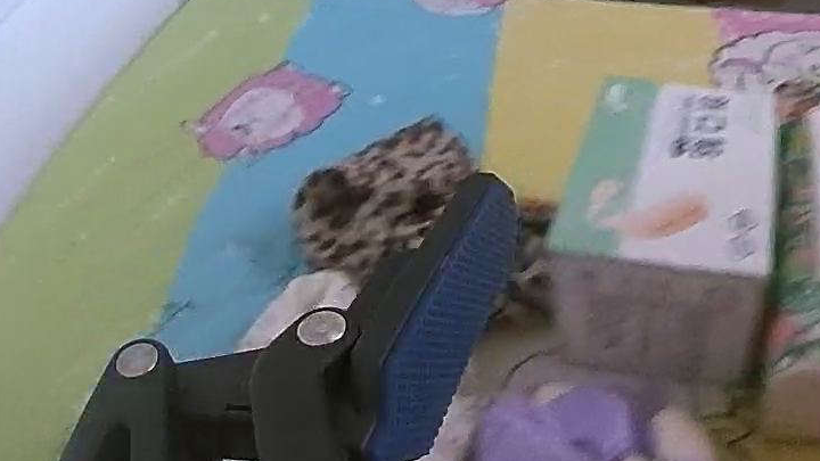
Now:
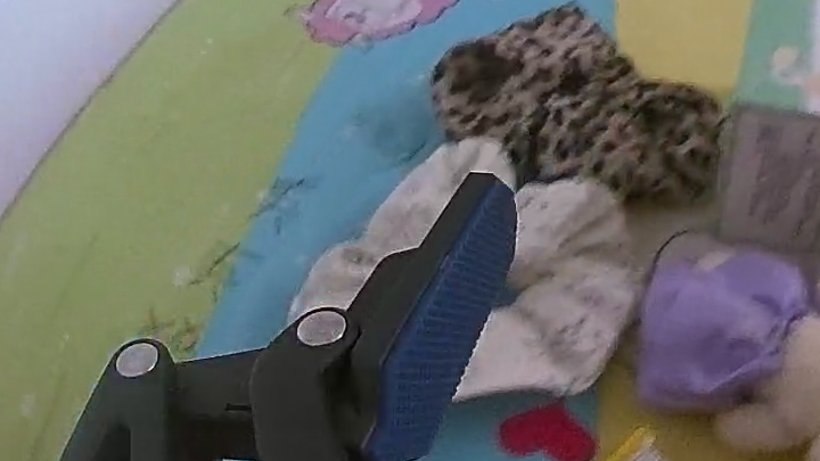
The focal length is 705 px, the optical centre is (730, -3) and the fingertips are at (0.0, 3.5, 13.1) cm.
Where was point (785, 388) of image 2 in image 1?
out of view
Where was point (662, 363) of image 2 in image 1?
out of view
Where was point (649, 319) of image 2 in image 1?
[484, 453]
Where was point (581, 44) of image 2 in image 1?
[435, 164]
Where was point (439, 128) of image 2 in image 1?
[301, 254]
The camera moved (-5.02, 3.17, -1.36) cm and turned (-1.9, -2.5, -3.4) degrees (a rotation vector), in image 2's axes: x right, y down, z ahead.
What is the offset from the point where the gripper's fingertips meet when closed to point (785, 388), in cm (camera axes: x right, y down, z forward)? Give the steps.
Same point in image 1: out of view, so can't triangulate
Depth by eye ≈ 16.4 cm
Right of the camera ≈ 1.4 cm
Down from the camera ≈ 10.2 cm
Offset = (right, down, depth) - fingertips = (1.4, 10.2, 16.4) - (0.0, 3.5, 13.1) = (1.4, 6.7, 3.3) cm
Between the fingers? no
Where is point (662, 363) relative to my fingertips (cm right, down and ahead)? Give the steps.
Same point in image 1: out of view, so can't triangulate
Depth by eye ≈ 17.3 cm
Right of the camera ≈ -1.9 cm
Down from the camera ≈ 10.0 cm
Offset = (right, down, depth) - fingertips = (-1.9, 10.0, 17.3) - (0.0, 3.5, 13.1) = (-1.9, 6.5, 4.2) cm
Between the fingers? no
